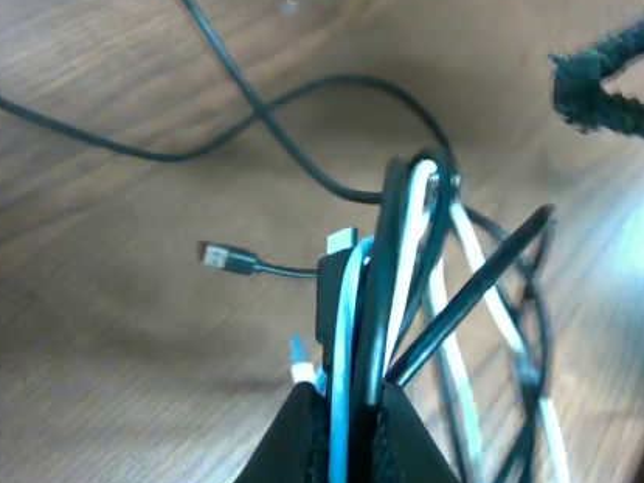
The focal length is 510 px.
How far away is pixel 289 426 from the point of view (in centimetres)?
7.6

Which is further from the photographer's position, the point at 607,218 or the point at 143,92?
the point at 607,218

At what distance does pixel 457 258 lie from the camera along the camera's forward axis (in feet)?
1.16

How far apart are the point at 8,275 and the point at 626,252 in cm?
43.6

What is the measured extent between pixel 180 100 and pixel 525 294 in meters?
0.28

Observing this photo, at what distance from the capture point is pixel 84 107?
1.049ft

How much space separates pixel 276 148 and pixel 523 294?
205 mm

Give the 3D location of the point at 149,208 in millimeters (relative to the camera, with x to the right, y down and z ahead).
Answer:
(-103, -20, 309)

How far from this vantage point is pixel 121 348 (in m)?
0.28

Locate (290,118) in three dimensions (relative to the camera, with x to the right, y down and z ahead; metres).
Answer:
(-0.021, -0.087, 0.357)

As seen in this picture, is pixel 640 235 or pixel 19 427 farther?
pixel 640 235

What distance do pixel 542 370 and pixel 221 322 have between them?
220mm

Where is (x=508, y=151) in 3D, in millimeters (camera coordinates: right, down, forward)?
(153, -74, 403)

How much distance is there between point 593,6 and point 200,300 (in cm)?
49.8

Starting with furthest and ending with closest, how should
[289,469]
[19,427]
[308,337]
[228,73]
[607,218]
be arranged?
[607,218] → [228,73] → [308,337] → [19,427] → [289,469]

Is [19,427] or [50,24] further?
[50,24]

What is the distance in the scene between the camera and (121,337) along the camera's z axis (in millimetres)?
280

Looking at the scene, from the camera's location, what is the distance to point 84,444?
259 mm

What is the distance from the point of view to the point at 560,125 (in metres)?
0.43

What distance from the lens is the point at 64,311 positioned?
27.8 cm

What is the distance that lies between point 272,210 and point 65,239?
11.9 cm

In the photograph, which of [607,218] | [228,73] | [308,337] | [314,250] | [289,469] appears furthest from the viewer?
[607,218]

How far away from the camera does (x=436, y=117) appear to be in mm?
394
